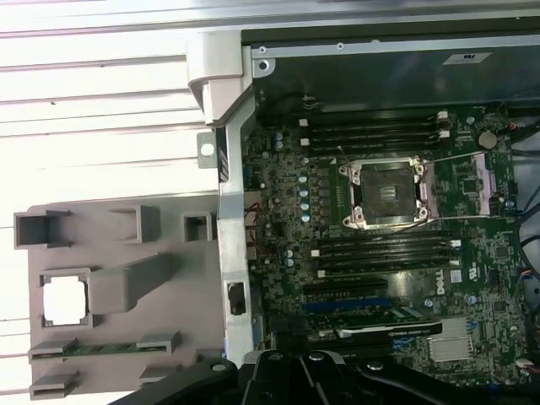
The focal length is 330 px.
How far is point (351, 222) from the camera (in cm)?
35.8
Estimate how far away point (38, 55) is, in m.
0.38
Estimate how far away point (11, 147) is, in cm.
37.1
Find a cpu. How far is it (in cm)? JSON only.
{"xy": [64, 301], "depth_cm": 34.5}
